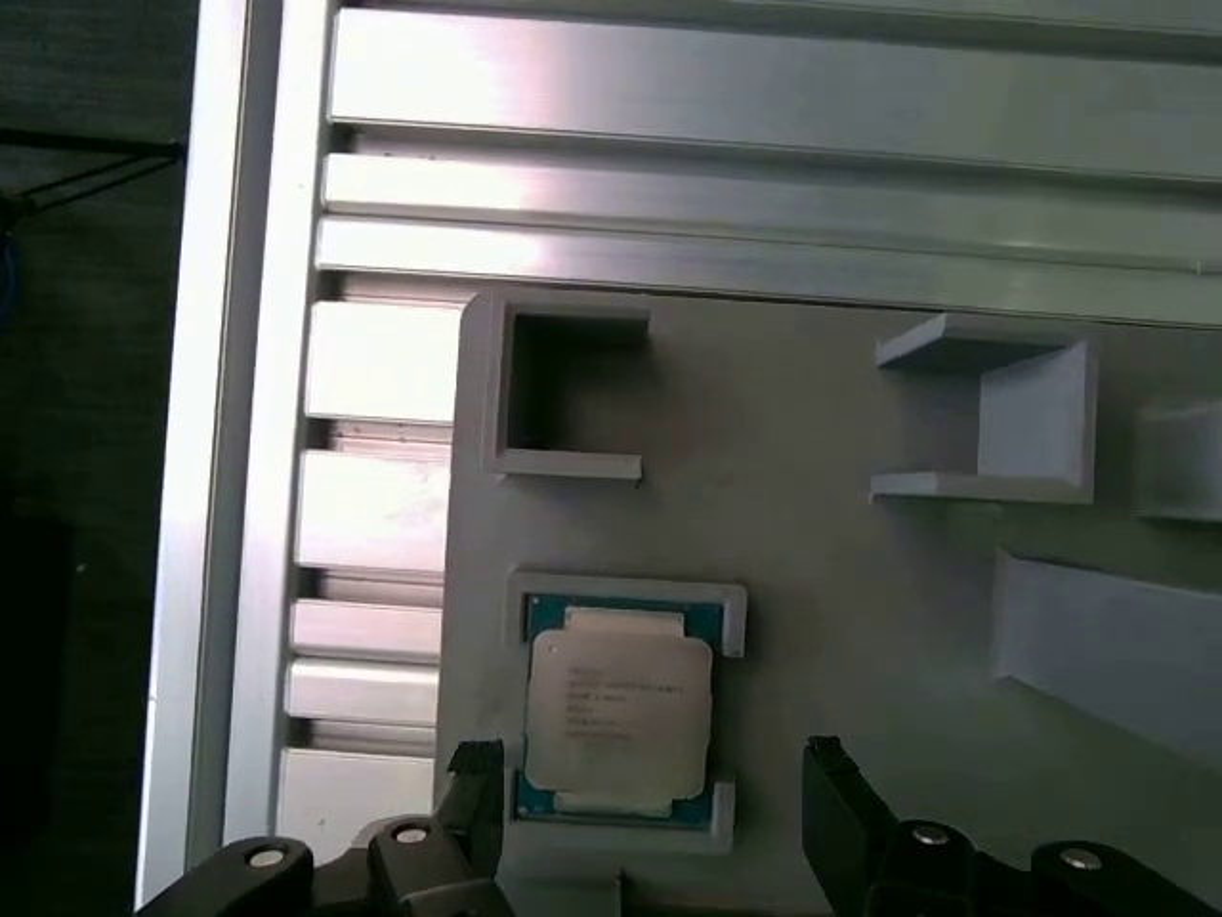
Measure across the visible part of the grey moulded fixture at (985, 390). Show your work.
Real size ≈ 3.8 cm
Opposite edges: (982, 499), (988, 317)
Size in the image = sqrt((988 - 982)^2 + (499 - 317)^2) = 182 px
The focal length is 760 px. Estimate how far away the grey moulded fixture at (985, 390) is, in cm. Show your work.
Depth = focal length * real size / size in the image = 760 * 3.8 / 182 = 15.9 cm
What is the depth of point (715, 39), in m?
0.203
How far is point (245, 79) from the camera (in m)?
0.203
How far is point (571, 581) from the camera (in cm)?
18.3
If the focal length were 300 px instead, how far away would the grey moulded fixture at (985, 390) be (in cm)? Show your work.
Depth = focal length * real size / size in the image = 300 * 3.8 / 182 = 6.3 cm
